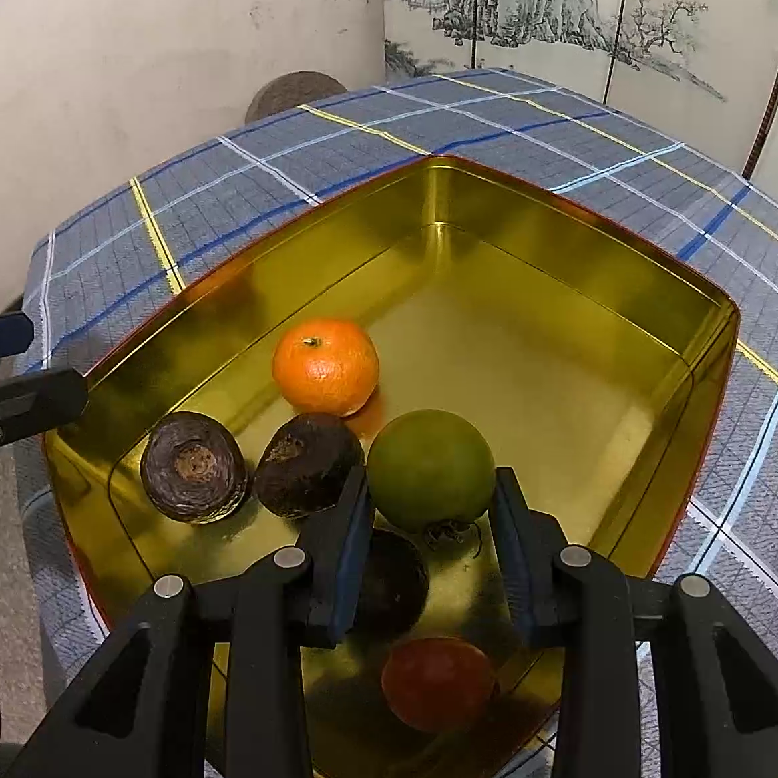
[request] If you cropped rows off the top of the photo one at a time, which of the green fruit at [431, 467] or the small red tomato at [438, 684] would disappear first?
[reply] The green fruit
[request] If you index the photo as a matrix with rows counted from the top, does the green fruit at [431, 467] sit in a later row than the small red tomato at [438, 684]?
[reply] No
